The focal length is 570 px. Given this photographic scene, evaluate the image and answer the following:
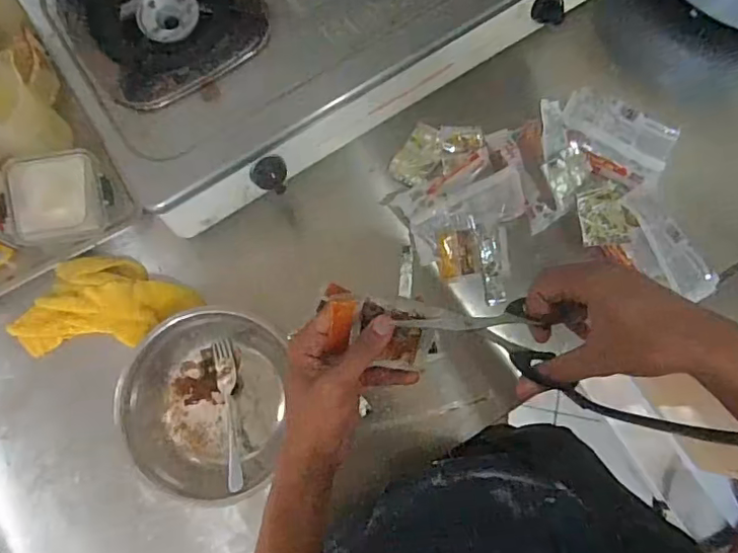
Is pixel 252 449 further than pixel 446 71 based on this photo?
No

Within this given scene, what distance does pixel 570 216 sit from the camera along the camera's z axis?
71.2 cm

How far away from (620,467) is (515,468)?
912mm

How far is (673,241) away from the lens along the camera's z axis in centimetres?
70.9

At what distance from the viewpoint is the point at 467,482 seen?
1.729ft

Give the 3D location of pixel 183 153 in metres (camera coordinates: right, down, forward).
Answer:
(-0.212, -0.141, 0.649)

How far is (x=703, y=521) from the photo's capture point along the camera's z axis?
1255mm

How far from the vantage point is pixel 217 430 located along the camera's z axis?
67.4cm

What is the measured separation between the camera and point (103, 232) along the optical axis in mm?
716

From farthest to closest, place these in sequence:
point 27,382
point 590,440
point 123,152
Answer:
1. point 590,440
2. point 27,382
3. point 123,152

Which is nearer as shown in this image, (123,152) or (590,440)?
(123,152)

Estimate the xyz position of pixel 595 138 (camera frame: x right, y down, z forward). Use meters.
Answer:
(0.297, -0.181, 0.742)

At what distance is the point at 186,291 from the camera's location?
714 mm

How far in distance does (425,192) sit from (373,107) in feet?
0.416

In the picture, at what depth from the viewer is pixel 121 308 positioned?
0.690 metres

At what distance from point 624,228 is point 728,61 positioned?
0.394 meters

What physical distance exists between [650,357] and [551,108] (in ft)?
1.359

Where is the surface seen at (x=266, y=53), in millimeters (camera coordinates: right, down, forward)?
(-121, -262, 665)

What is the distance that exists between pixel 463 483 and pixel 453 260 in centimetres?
29.1

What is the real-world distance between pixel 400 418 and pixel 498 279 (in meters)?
0.214

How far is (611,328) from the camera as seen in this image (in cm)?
40.1

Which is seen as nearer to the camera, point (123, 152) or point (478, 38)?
point (123, 152)

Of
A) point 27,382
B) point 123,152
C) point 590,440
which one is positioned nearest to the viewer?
point 123,152
